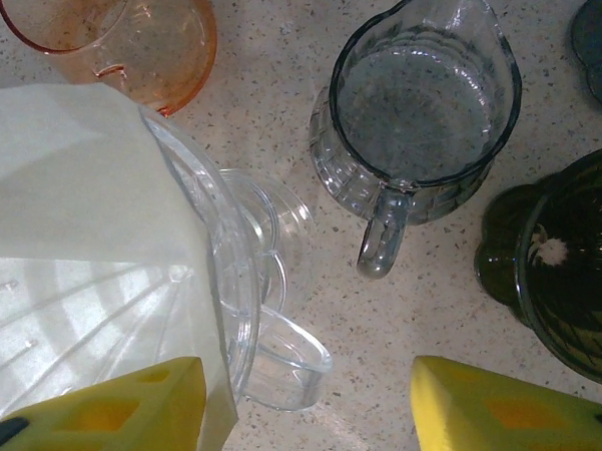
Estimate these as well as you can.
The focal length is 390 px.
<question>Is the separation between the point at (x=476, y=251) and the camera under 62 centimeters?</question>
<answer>yes</answer>
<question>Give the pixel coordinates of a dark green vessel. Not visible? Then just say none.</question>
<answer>(x=570, y=277)</answer>
